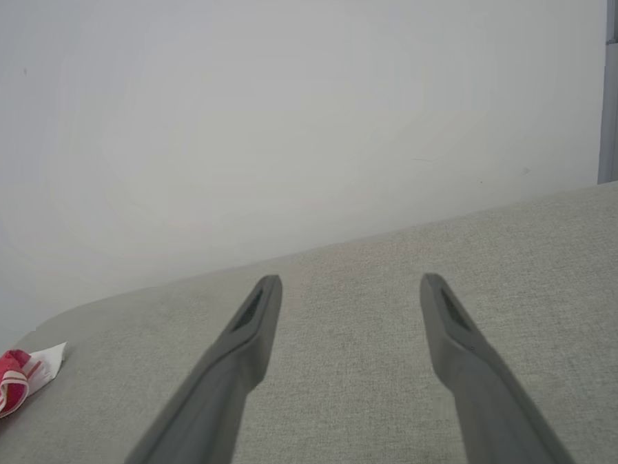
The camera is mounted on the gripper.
Judge whether the spot at x=257, y=410 lies more than 20 centimetres away from the camera. True or false?
Answer: True.
Estimate how far from the lens the spot at x=4, y=98 is. Answer in a sentence.
Answer: In camera coordinates, the spot at x=4, y=98 has a depth of 56.4 centimetres.
Depth ordering question: the post at pixel x=615, y=81 in front of the spot at x=554, y=281 relative to the camera? True or false?
Answer: False.
Any idea how far the post at pixel x=615, y=81 is from the spot at x=137, y=400? Answer in a sentence.
Answer: The estimated distance from the spot at x=137, y=400 to the post at pixel x=615, y=81 is 70.9 centimetres.
Range to the spot at x=108, y=350? Answer in a sentence.
Answer: The depth of the spot at x=108, y=350 is 43.7 centimetres.
Based on this photo, what's the distance between the spot at x=578, y=5 and the spot at x=108, y=350? Answer in a sentence.
Answer: Measured in 3D, the distance from the spot at x=578, y=5 to the spot at x=108, y=350 is 72.3 centimetres.
What depth would a depth sensor at the camera report for the spot at x=578, y=5? Answer in a sentence.
Answer: In camera coordinates, the spot at x=578, y=5 has a depth of 37.6 centimetres.
